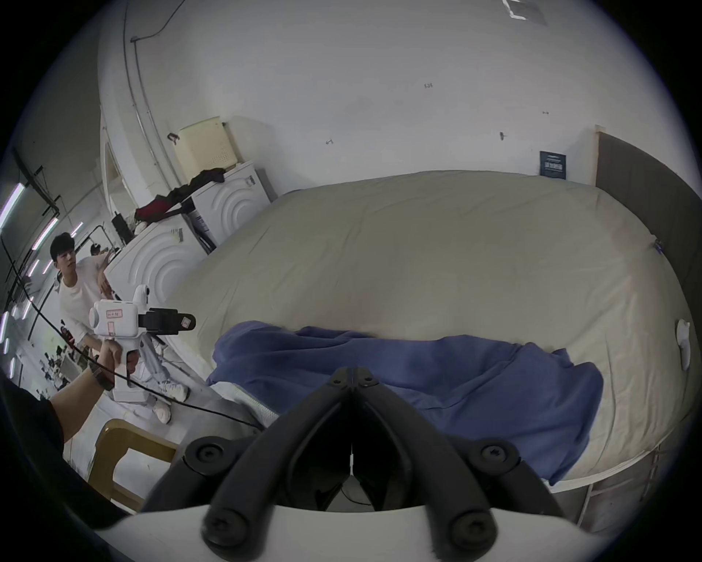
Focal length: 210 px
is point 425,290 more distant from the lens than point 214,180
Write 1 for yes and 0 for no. 0
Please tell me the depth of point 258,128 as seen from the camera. 113.1 cm
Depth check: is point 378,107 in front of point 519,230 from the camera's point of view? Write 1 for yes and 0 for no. 0
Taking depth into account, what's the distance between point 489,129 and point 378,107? 57.8 cm
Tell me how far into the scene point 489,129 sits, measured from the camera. 68.5 cm
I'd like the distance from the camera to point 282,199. 124.0 cm
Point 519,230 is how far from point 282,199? 127.7 cm
